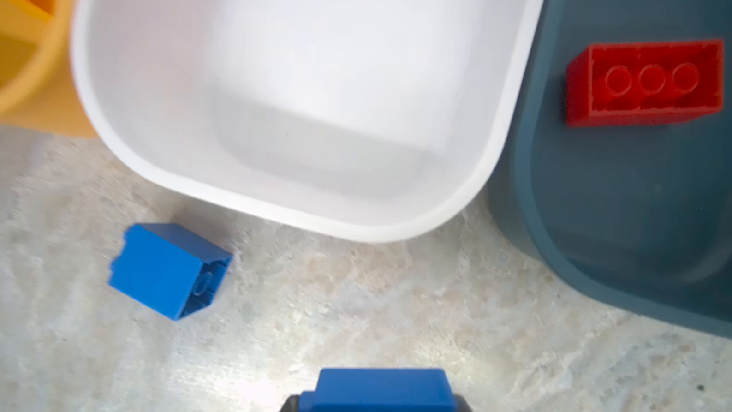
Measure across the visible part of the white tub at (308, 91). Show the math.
Physical span ≈ 15.8 cm
Edge pixels: (82, 100), (515, 100)
Span in the image = 515 - 82 = 433 px
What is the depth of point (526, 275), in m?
0.18
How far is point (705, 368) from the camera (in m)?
0.18
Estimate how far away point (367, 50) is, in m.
0.17
